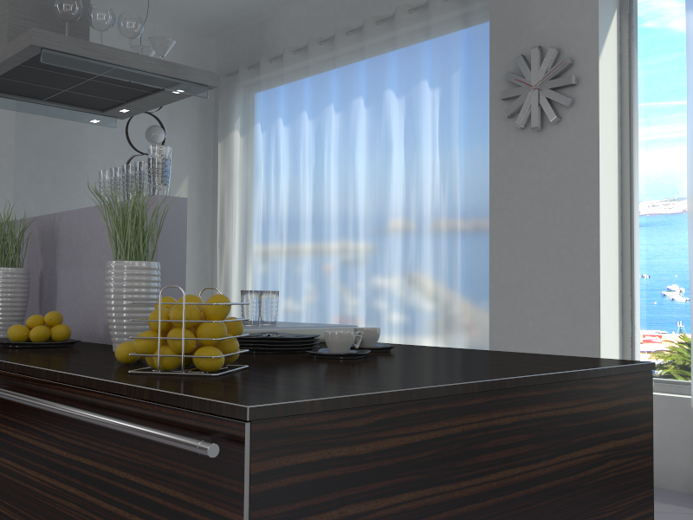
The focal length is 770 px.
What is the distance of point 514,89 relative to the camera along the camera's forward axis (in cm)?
471

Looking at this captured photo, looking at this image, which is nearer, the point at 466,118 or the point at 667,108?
the point at 667,108

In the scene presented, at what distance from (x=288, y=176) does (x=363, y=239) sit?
1.06 metres

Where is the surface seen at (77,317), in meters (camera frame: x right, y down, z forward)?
(-0.90, 0.19, 2.57)

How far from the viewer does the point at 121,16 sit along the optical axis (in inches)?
139

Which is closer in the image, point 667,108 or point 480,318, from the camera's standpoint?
point 667,108

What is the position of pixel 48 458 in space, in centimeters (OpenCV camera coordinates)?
(-61, 40, 156)

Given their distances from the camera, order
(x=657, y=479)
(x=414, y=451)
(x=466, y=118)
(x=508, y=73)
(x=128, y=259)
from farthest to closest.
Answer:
(x=466, y=118) → (x=508, y=73) → (x=657, y=479) → (x=128, y=259) → (x=414, y=451)

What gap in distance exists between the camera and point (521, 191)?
471 cm

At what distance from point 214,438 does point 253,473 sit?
0.29 ft

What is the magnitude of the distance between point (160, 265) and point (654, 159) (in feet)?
10.6

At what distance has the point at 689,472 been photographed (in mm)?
4056

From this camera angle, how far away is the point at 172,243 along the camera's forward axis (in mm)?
2247

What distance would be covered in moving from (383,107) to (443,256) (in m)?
1.28

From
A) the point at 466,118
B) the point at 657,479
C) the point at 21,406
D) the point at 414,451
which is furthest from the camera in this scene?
the point at 466,118

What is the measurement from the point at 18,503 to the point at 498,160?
148 inches

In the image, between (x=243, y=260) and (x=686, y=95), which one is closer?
(x=686, y=95)

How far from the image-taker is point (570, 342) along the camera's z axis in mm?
4422

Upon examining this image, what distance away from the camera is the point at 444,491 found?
4.53ft

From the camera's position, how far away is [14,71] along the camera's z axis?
11.6 feet

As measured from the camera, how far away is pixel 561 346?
176 inches

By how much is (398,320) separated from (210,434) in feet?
14.2

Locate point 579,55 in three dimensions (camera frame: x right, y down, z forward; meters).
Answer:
(1.34, -1.18, 4.46)
